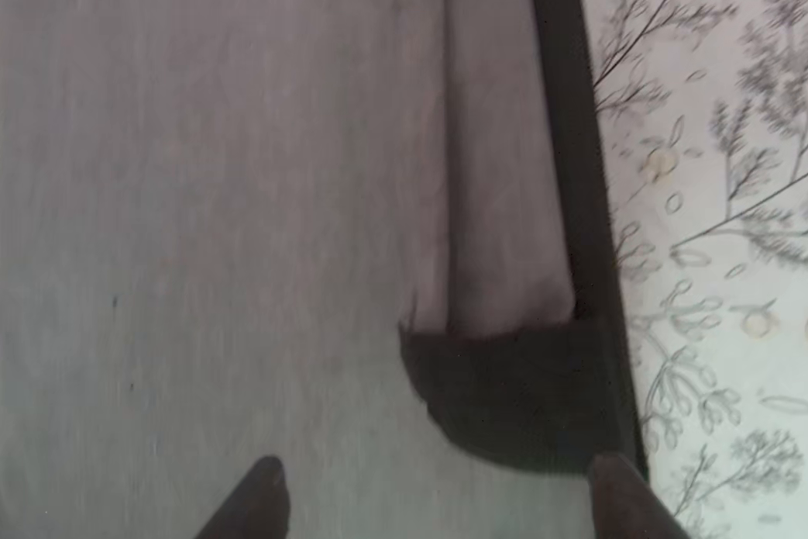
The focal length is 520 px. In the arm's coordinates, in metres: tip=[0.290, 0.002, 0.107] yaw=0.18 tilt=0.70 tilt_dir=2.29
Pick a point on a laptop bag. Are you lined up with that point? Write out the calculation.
Laptop bag: at (198, 141)
Where the gripper would land if lowered straight down: (517, 418)
Error right in the picture ~ -0.124 m
Error up in the picture ~ 0.082 m
Picture right, in the arm's axes = (cos(yaw), sin(yaw)) = (cos(0.18), sin(0.18)) = (0.984, 0.179)
Picture up, in the arm's axes = (-sin(yaw), cos(yaw)) = (-0.179, 0.984)
Move = error right * picture right + error up * picture up = -0.124 * (0.984, 0.179) + 0.082 * (-0.179, 0.984) = (-0.137, 0.058) m
New position = tip + move = (0.290, 0.002) + (-0.137, 0.058) = (0.153, 0.060) m
Length of the move = sqrt((-0.137)**2 + 0.058**2) = 0.149 m
Lined up (within 0.02 m)? 0.149 >= 0.02, so no
